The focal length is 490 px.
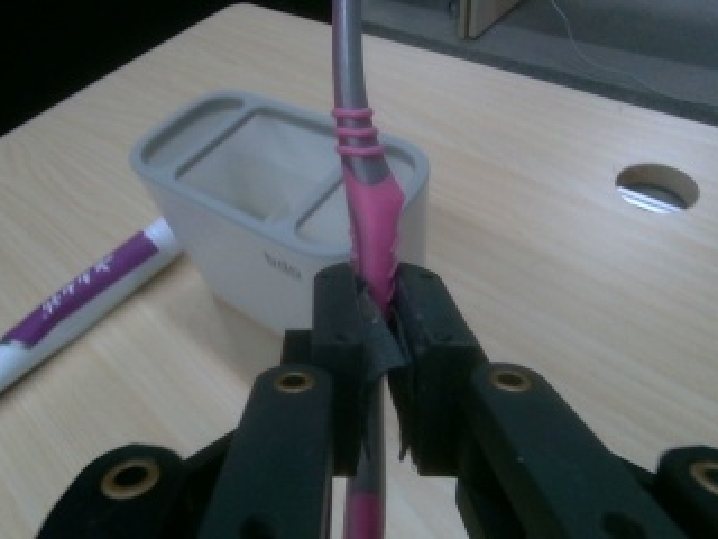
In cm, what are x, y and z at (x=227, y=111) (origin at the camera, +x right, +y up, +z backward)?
(-7.5, 9.0, -27.3)

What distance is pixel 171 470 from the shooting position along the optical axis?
0.186 feet

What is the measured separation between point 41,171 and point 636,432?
19.76 inches

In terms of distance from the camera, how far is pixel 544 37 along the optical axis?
1.666 metres

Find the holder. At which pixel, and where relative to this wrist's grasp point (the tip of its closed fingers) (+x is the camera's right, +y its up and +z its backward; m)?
(272,225), offset (-0.038, 0.025, -0.092)

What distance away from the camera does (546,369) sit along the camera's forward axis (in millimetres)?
274

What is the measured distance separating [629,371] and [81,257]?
1.227ft

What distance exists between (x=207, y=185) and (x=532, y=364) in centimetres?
20.8

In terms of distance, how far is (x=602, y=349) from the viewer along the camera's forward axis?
10.95 inches

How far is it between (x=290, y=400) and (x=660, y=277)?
30.6cm

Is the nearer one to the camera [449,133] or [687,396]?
[687,396]

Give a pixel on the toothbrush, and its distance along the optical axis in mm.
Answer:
(362,203), 93 mm

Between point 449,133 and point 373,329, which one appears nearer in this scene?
point 373,329

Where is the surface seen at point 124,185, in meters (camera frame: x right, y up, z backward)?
(-0.204, 0.073, -0.410)

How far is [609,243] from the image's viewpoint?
1.059ft

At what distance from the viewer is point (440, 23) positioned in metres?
1.779

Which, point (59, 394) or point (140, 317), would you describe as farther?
point (140, 317)

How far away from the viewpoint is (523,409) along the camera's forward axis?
65mm

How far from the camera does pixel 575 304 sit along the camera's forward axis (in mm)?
298
